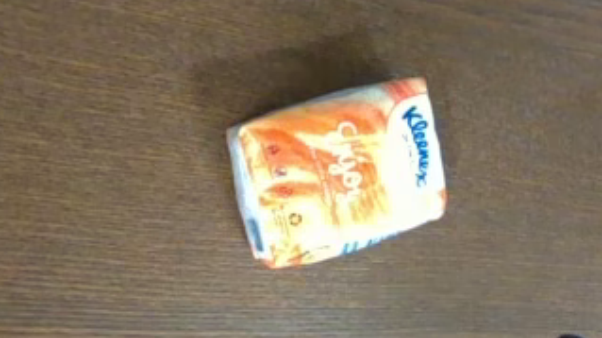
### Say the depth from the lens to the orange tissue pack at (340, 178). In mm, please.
215 mm

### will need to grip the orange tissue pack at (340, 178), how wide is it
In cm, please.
7.6 cm

